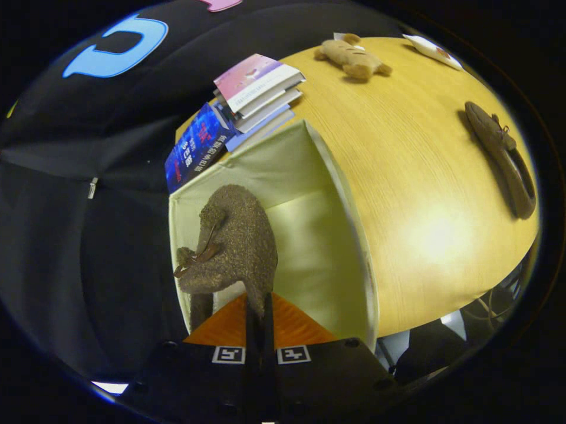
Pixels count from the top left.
What's the distance between the spot at column 309, row 141 and the blue book located at column 197, row 147 (centimeters)? Say it as you would aloud. -> thirty-two centimetres
What's the z-distance of the wooden table located at column 410, row 177 from the camera (centimeters)? Say it as you would aloud. -> twenty-five centimetres
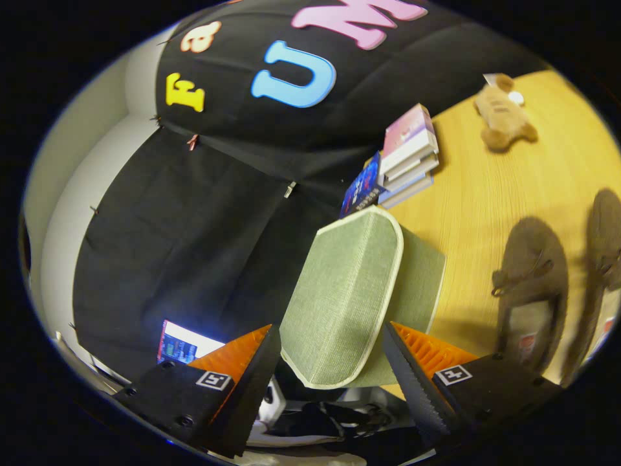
What's the distance between the spot at column 312, row 237 and the green storage box located at column 346, row 294 (centimeters)? Say it as you would aloud. -> ninety-one centimetres
What's the z-distance of the spot at column 378, row 276 from the camera (centimeters)? Say it as you would aloud. -> twenty-three centimetres
